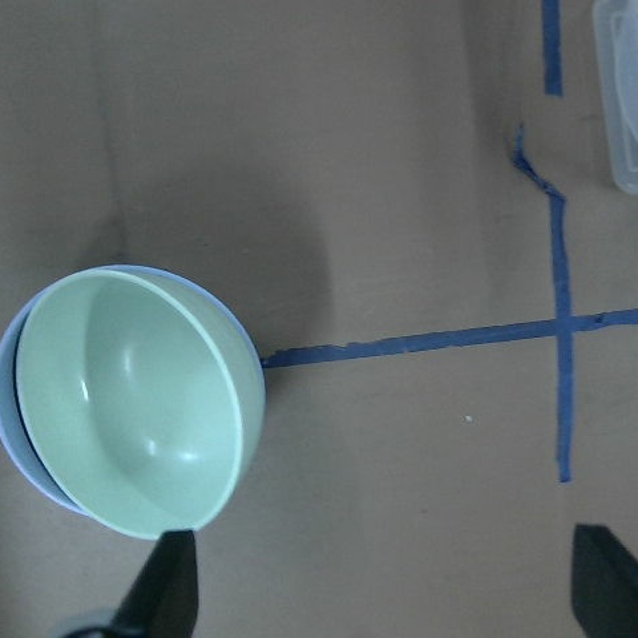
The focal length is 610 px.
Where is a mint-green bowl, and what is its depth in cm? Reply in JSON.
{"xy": [141, 382], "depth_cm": 35.3}
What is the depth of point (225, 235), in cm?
35.4
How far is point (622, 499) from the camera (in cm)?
39.4
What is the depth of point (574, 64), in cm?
34.8
